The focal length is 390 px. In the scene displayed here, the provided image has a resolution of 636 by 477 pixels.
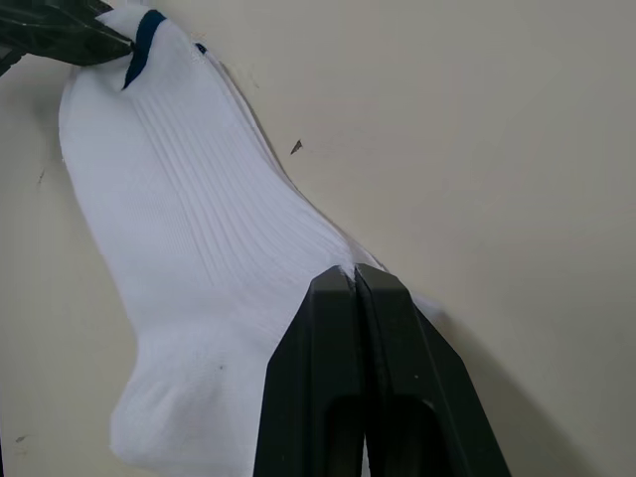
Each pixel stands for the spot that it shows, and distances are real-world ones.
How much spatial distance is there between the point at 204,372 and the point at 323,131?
0.086m

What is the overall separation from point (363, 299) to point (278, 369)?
0.022m

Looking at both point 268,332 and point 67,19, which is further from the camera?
point 67,19

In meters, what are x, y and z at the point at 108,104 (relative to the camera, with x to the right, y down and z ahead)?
(-0.099, -0.062, 0.182)

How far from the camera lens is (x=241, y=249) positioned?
123mm

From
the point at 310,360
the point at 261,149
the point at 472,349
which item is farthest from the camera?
the point at 261,149

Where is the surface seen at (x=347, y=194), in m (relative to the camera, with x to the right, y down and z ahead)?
(0.009, -0.013, 0.121)

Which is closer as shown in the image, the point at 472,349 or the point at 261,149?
the point at 472,349

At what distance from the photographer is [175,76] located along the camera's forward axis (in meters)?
0.167

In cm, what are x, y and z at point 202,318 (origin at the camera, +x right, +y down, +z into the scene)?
(-3.7, 2.6, 12.2)

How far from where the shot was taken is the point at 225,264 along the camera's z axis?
0.407 ft

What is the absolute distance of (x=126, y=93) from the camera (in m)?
0.178

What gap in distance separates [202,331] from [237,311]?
0.014 m

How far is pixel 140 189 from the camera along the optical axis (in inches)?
6.11

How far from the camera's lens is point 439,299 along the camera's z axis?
10.1 centimetres

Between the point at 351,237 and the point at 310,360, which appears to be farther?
the point at 351,237

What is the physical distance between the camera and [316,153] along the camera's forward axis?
13.2 centimetres

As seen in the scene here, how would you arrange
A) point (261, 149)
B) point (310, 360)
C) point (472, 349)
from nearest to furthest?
point (310, 360)
point (472, 349)
point (261, 149)

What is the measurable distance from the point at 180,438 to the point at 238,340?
3.1 centimetres

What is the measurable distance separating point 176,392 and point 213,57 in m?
0.138

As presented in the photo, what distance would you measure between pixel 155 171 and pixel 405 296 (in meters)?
0.121

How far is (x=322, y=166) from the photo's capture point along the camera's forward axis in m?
0.129

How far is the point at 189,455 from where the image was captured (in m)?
0.106
